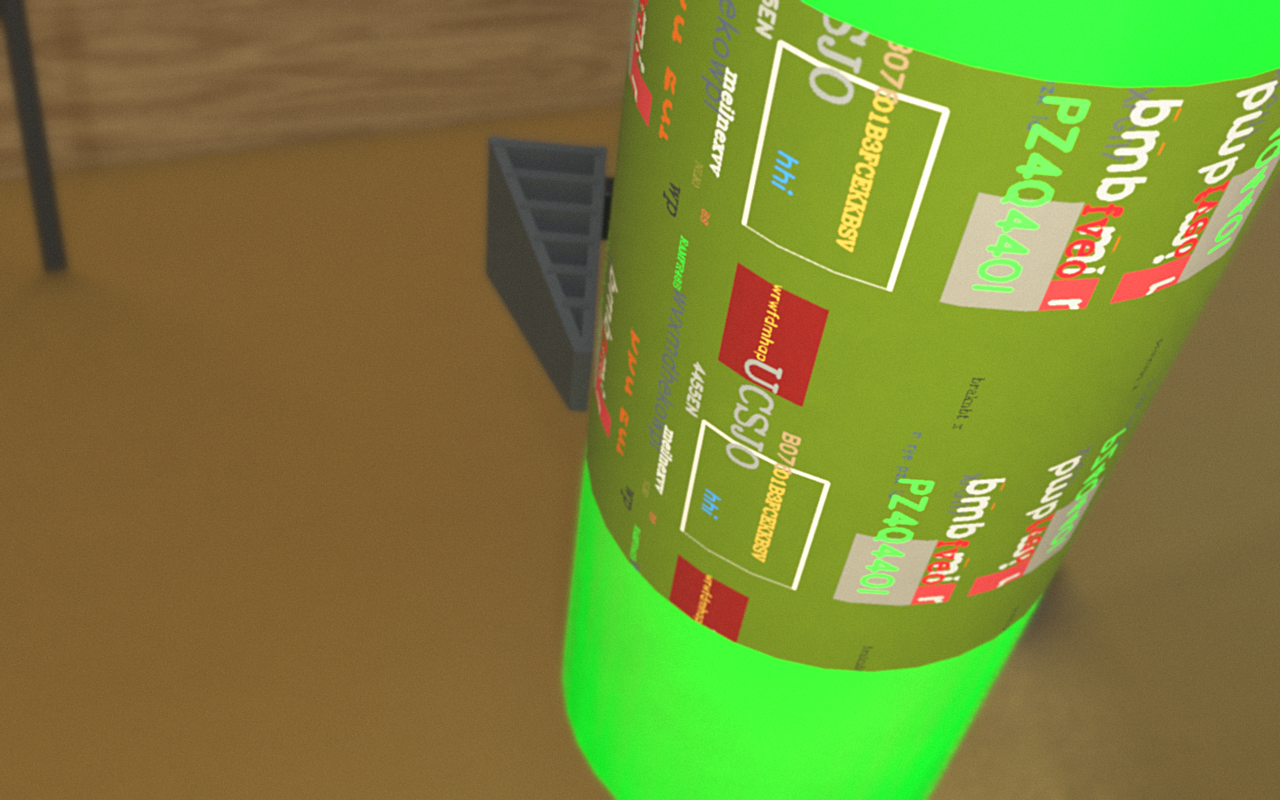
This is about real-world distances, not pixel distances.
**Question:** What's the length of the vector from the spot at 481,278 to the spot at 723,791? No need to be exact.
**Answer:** 1243 millimeters

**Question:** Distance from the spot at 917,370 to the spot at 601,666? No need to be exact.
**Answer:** 117 millimeters

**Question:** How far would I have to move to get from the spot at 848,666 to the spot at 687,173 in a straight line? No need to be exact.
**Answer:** 92 millimeters

